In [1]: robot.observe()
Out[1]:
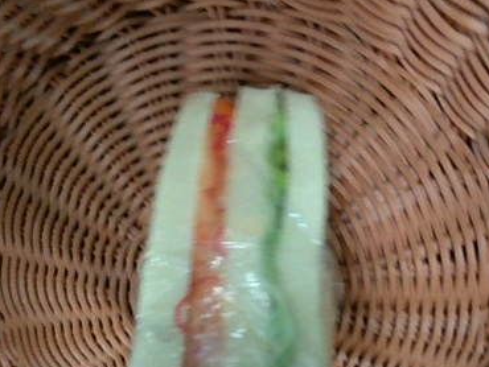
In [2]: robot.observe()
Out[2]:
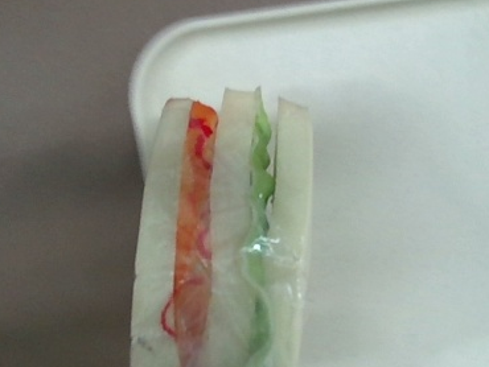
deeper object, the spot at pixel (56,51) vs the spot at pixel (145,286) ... spot at pixel (56,51)
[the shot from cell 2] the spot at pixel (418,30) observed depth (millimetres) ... 219
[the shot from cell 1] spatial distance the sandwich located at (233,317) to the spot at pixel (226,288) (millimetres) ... 7
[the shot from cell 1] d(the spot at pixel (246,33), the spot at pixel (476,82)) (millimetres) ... 82
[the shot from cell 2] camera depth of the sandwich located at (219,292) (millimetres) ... 118
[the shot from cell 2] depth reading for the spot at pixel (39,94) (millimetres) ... 243
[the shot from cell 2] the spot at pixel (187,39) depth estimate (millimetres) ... 230
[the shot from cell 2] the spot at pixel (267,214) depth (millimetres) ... 128
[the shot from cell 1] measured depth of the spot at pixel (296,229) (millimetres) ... 136
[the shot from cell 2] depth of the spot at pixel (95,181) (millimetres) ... 248
